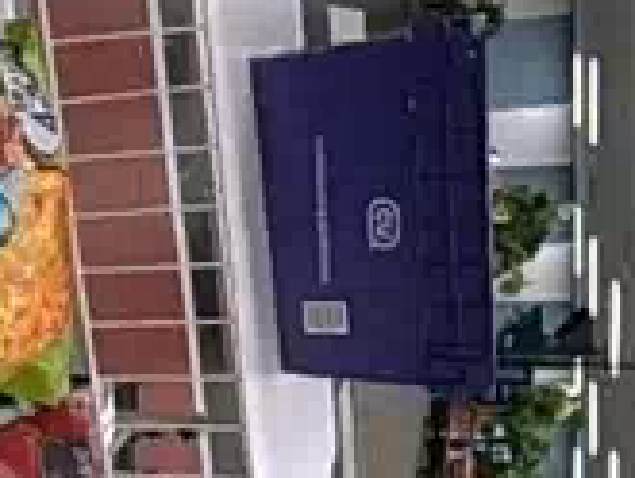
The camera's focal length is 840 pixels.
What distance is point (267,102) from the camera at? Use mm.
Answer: I'd estimate 1229 millimetres.
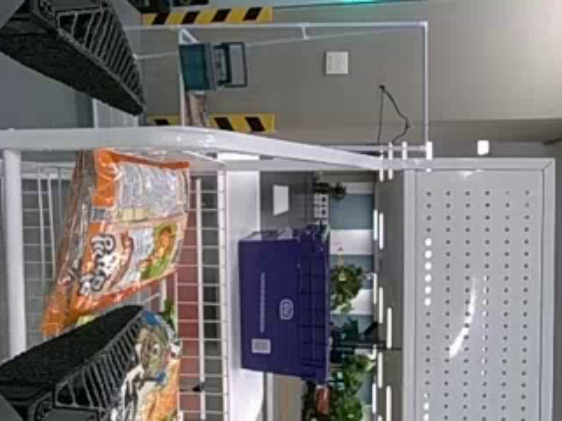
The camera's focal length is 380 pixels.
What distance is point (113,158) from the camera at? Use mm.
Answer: I'd estimate 345 millimetres.
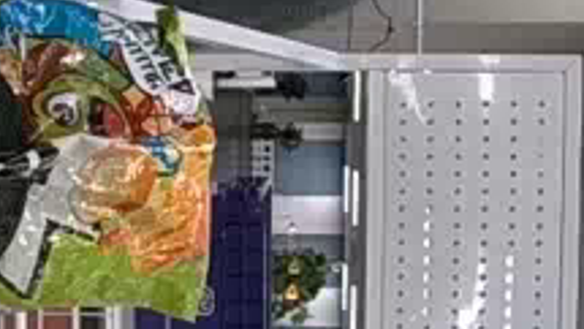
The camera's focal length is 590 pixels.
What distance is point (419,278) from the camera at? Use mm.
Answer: I'd estimate 571 millimetres.
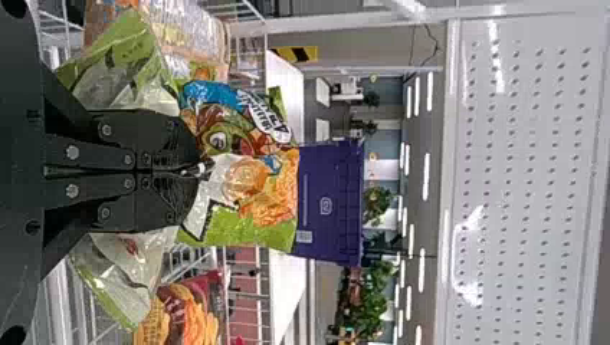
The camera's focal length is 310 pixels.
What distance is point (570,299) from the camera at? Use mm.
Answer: I'd estimate 417 millimetres.
